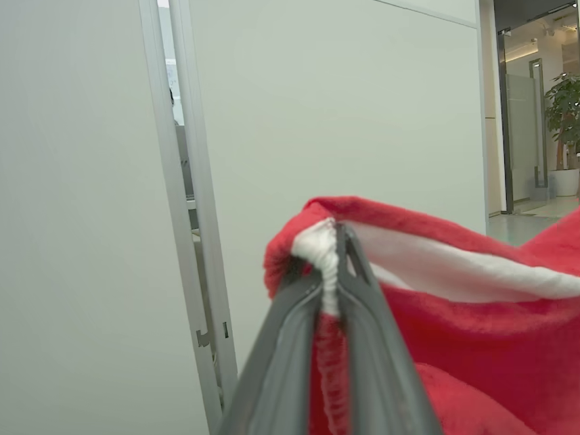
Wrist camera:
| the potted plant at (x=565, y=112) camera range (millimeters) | 3277 |
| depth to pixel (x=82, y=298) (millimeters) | 584 |
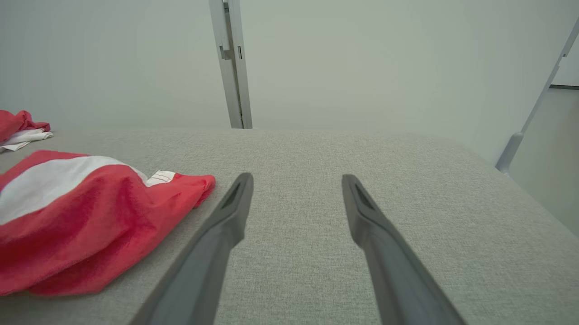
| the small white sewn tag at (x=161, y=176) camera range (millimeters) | 292 |
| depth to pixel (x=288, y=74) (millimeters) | 687 |
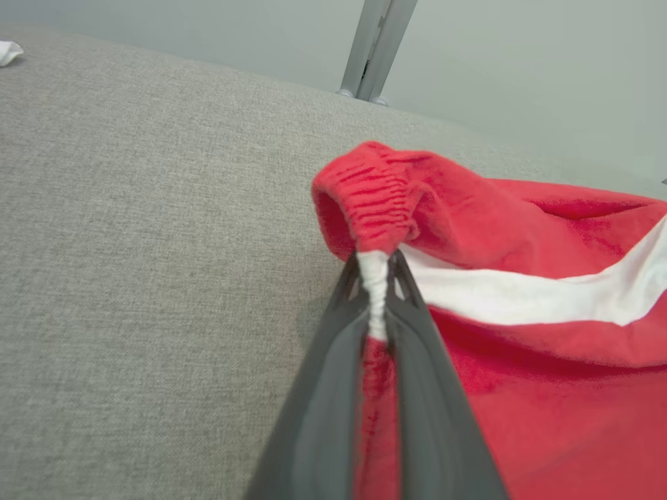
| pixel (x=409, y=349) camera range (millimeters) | 70 |
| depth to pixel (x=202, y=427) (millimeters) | 124 |
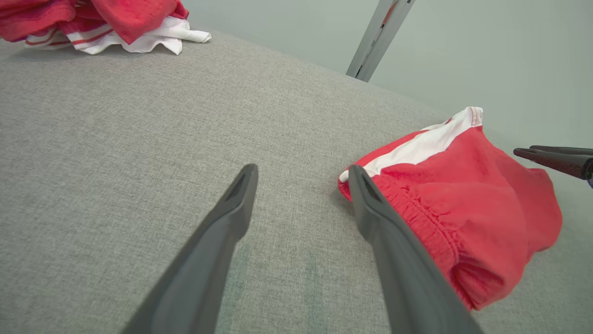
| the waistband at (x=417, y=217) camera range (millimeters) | 151 |
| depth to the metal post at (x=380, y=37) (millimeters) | 599 |
